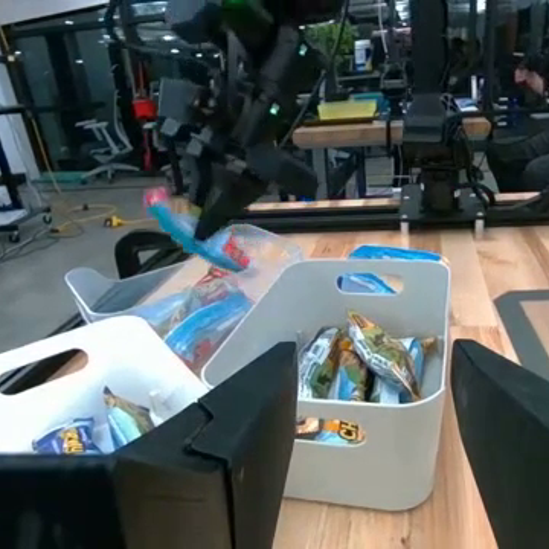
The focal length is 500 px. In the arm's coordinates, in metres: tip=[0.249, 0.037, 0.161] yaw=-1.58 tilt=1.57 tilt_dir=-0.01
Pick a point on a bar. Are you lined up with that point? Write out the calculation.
Bar: pixel (180, 229)
Spot straight below the gripper: below the picture
Gap right in the picture ≈ -0.156 m
Gap up in the picture ≈ 0.347 m
Picture right, in the arm's axes = (cos(yaw), sin(yaw)) = (cos(-1.58), sin(-1.58)) = (-0.009, -1.000)
Picture up, in the arm's axes = (-sin(yaw), cos(yaw)) = (1.000, -0.009)
Move = gap right * picture right + gap up * picture up = -0.156 * (-0.009, -1.000) + 0.347 * (1.000, -0.009) = (0.348, 0.153) m
Target = tip + move = (0.249, 0.037) + (0.348, 0.153) = (0.597, 0.190) m
Distance to move = sqrt(0.348^2 + 0.153^2) = 0.380 m
Lined up (within 0.02 m)? 0.380 >= 0.02, so no
